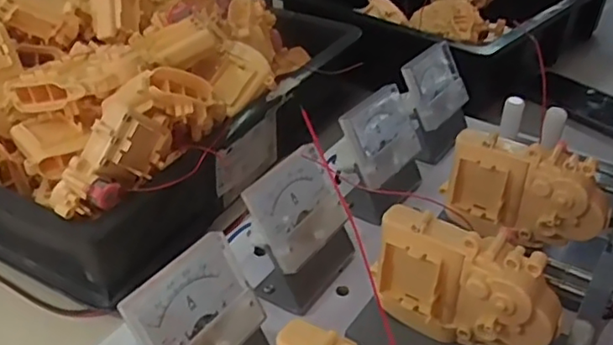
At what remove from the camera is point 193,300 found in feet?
1.004

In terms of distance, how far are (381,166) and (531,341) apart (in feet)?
0.549

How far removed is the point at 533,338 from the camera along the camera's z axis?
0.301 metres

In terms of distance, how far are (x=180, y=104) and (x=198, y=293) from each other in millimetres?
189

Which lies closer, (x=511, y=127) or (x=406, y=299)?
(x=406, y=299)

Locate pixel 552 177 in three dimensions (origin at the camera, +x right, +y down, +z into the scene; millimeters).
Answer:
(145, 3, 360)

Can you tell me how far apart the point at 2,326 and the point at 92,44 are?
0.824ft

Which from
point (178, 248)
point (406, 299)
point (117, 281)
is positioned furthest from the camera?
point (178, 248)

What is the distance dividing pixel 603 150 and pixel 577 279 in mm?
411

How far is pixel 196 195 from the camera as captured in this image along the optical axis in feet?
1.697

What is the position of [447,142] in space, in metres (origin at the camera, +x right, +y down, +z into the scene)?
(0.115, -0.025, 0.498)

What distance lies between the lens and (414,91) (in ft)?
1.575

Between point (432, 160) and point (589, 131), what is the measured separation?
10.71 inches

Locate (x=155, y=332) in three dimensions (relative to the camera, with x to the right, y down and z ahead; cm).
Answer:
(-7.0, 7.5, 28.8)

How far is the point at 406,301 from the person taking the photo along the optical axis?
34.3 centimetres

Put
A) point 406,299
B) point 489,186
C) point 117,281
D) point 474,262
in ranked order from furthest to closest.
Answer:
point 117,281, point 489,186, point 406,299, point 474,262

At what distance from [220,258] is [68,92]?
22.4cm

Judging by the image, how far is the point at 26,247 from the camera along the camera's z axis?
1.606 feet

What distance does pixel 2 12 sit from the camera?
528 mm

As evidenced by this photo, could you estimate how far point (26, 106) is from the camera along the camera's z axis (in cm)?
47.8

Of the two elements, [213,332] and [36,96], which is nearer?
[213,332]

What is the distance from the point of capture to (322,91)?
0.739 meters

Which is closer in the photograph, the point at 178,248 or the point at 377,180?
the point at 377,180
